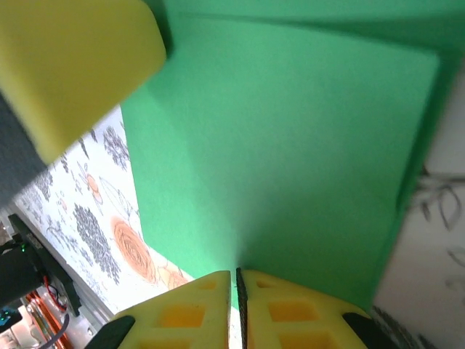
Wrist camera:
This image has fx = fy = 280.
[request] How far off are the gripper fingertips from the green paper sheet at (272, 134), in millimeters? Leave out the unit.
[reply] 54
